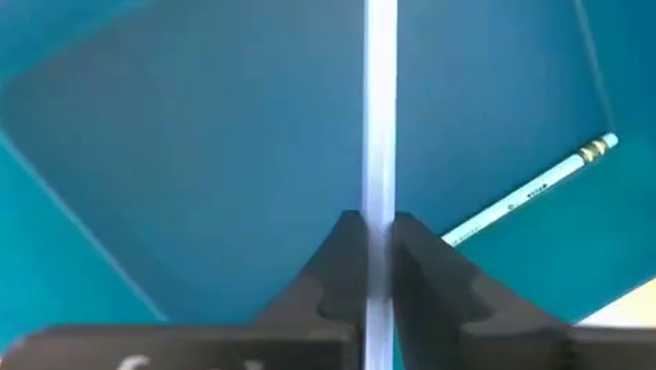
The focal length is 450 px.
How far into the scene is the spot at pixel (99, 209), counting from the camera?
About 7.5 inches.

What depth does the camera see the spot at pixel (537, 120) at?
The spot at pixel (537, 120) sits about 8.5 inches away.

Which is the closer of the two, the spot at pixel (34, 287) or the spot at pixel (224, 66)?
Closer: the spot at pixel (34, 287)

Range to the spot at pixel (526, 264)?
Around 7.7 inches.

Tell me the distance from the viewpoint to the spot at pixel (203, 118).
Maybe 7.3 inches.

